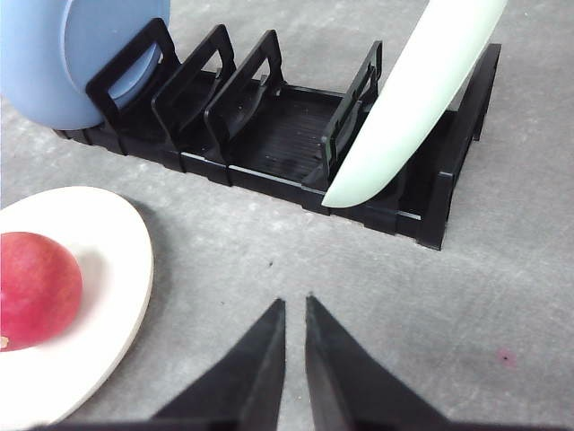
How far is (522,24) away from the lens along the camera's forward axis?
1.283ft

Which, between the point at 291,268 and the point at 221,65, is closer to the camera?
the point at 291,268

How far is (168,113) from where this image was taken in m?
0.32

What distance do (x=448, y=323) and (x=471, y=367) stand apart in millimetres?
27

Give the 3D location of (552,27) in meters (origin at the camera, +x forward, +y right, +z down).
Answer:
(0.381, 0.243, -0.176)

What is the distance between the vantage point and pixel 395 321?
0.26 metres

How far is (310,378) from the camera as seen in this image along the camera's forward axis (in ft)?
0.34

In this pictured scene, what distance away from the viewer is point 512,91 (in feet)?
1.13

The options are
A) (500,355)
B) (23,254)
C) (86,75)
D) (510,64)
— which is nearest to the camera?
(500,355)

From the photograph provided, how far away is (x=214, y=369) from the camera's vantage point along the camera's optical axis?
83 mm

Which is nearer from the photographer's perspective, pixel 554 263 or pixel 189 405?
pixel 189 405

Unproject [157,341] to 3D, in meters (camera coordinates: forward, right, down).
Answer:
(0.280, -0.095, 0.088)

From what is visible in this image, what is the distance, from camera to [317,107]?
370mm

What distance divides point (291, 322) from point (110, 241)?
0.17m

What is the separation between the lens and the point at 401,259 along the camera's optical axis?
279 millimetres

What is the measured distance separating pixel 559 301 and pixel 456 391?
8.4 centimetres

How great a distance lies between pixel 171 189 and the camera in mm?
360

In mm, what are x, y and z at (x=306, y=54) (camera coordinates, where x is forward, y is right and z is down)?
(433, 12, -170)

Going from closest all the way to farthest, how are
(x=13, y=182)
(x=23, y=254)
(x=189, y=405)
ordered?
1. (x=189, y=405)
2. (x=23, y=254)
3. (x=13, y=182)

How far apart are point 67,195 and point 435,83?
1.029 feet

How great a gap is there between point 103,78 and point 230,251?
0.19 meters

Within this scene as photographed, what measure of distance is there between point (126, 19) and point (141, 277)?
0.730ft

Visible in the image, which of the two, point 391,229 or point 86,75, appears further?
point 86,75
